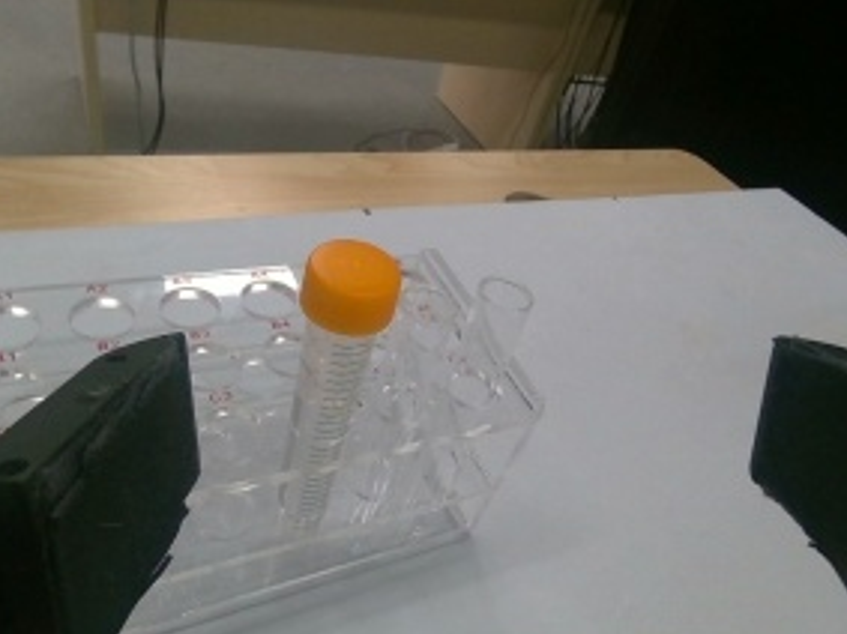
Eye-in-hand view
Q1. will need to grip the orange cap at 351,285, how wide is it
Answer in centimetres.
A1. Probably around 1.9 cm.

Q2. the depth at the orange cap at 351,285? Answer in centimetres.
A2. About 13.5 cm.

